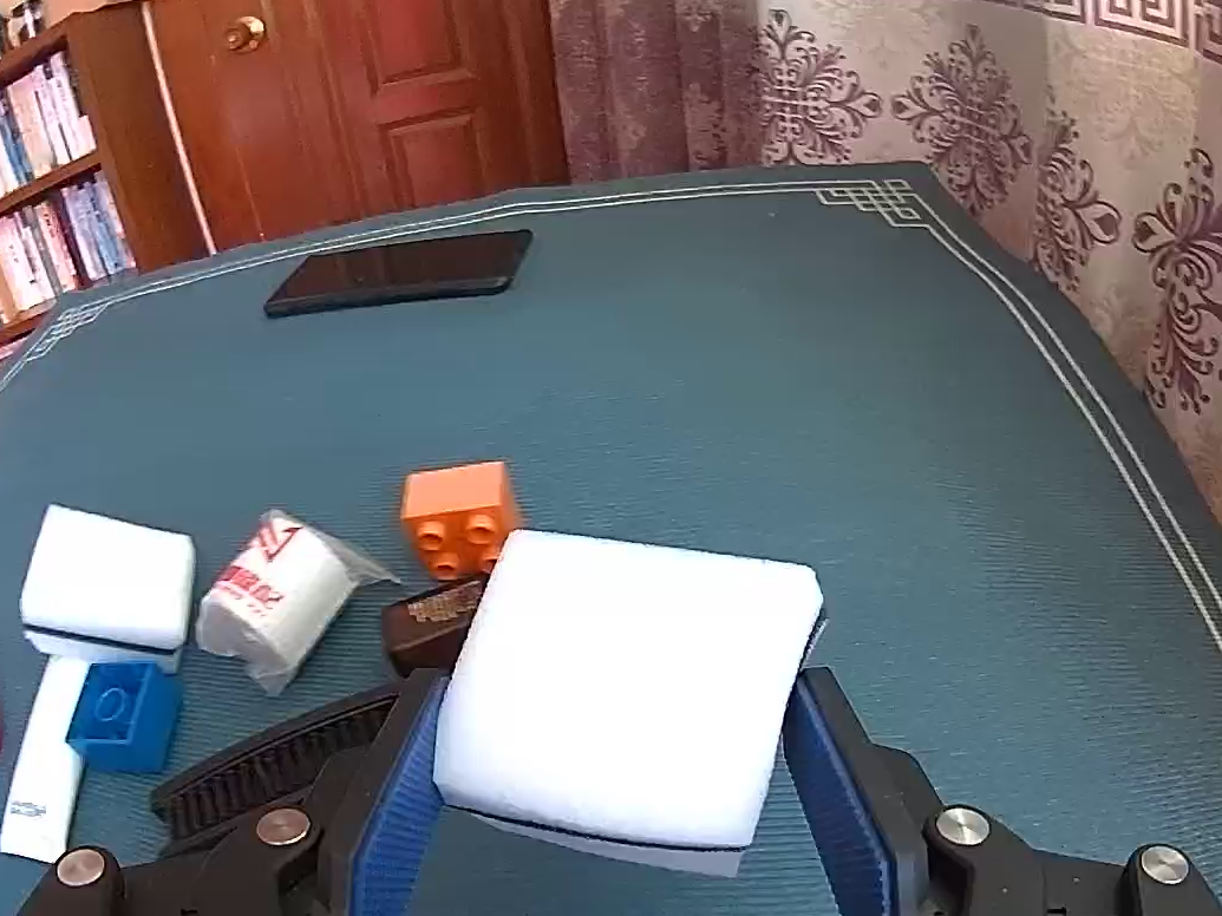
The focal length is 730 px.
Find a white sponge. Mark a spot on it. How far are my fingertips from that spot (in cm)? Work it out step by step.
Where the fingertips would meet: pixel (620, 697), depth: about 12.9 cm
White sponge: pixel (623, 681), depth: about 10.5 cm
Ahead = object depth - fingertip depth = 10.5 - 12.9 = -2.4 cm
Right of the fingertips: about 0.0 cm
Down from the fingertips: about -0.9 cm
Distance = sqrt(ahead^2 + right^2 + down^2) = sqrt((-2.4)^2 + 0.0^2 + (-0.9)^2) = 2.6 cm
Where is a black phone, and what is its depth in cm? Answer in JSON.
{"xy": [479, 261], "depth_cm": 40.9}
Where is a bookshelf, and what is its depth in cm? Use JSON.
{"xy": [39, 181], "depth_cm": 92.3}
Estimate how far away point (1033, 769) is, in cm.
16.1
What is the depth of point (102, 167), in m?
0.923
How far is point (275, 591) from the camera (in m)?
0.197
